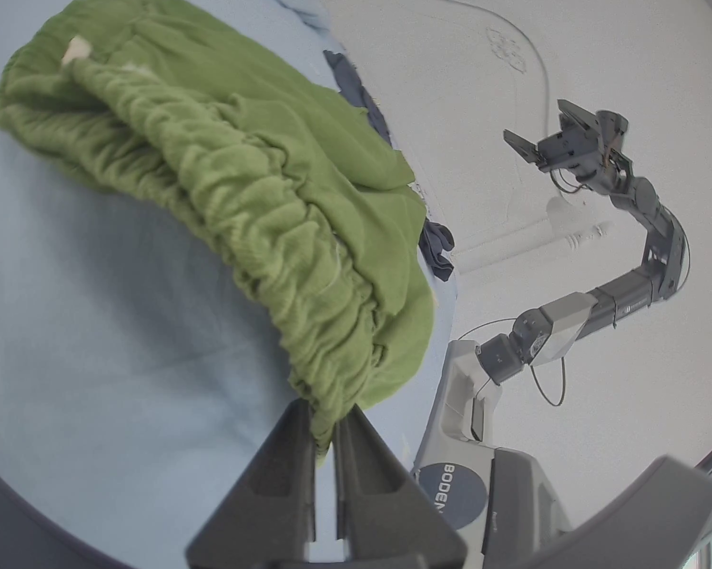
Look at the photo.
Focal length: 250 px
Measured point to point, the surface at x=489, y=458 and the surface at x=522, y=98 are 100.2 centimetres apart.
The vector from the surface at x=472, y=238 to the surface at x=459, y=368 has a length of 55.3 centimetres.
When the surface at x=422, y=379 and the surface at x=522, y=98 are compared by camera distance, the farther is the surface at x=522, y=98.
Checking the surface at x=472, y=238 against the surface at x=459, y=368, the farther from the camera turns out to be the surface at x=472, y=238.
Taking depth into account, the surface at x=291, y=45 and the surface at x=422, y=379 are 54.6 centimetres apart.
From where the picture was taken, the surface at x=489, y=458 is about 20.7 centimetres away.
Depth-wise, of the surface at x=291, y=45 and the surface at x=546, y=197, the nearer is the surface at x=291, y=45.
